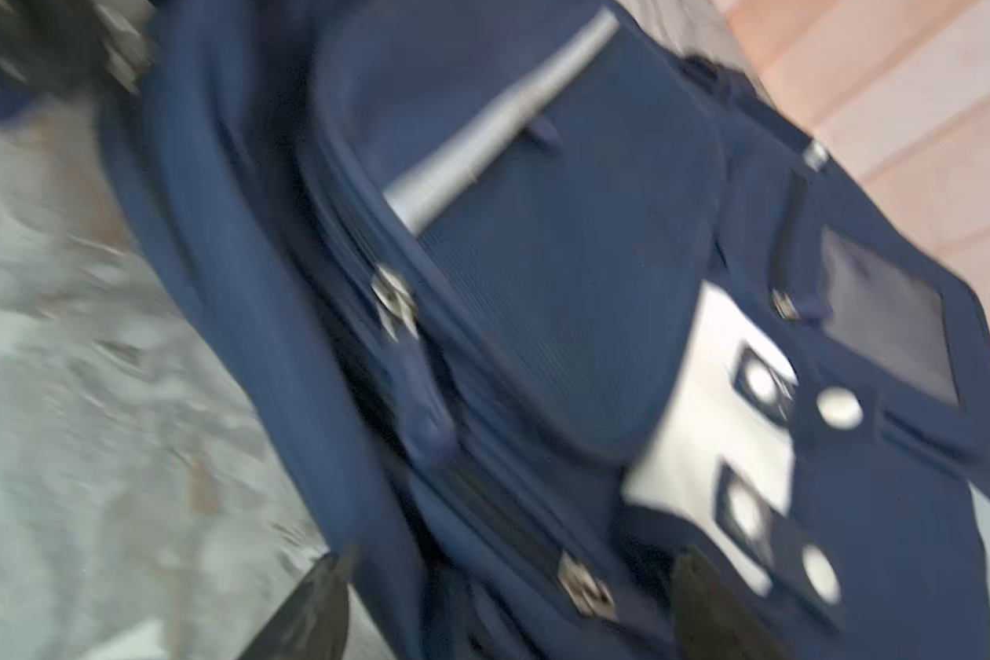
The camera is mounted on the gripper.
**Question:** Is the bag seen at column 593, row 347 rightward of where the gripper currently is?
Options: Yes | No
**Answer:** Yes

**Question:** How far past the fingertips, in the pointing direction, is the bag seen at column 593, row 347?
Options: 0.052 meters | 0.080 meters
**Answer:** 0.080 meters

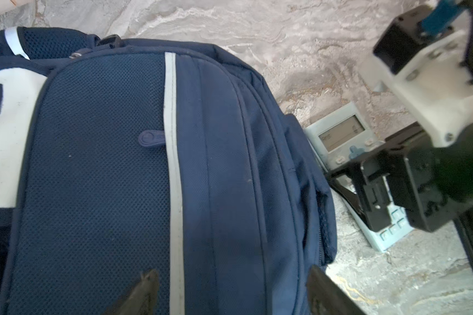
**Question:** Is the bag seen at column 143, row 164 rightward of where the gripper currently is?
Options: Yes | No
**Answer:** No

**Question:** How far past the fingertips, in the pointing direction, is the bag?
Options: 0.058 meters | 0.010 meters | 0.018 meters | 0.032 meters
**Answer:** 0.058 meters

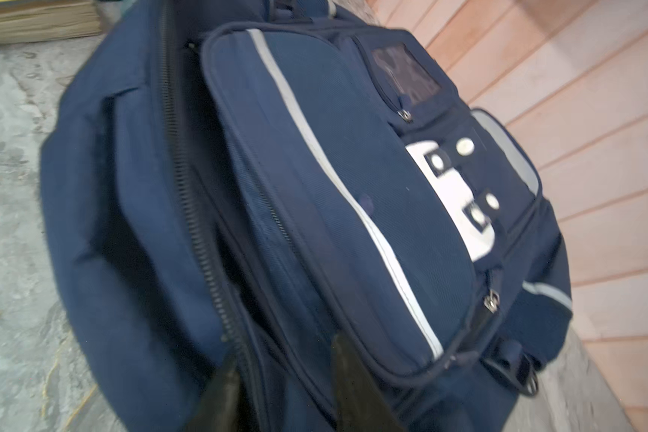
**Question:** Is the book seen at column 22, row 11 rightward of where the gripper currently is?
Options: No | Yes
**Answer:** No

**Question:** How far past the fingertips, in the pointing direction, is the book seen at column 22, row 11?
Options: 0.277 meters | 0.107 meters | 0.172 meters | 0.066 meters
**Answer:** 0.172 meters

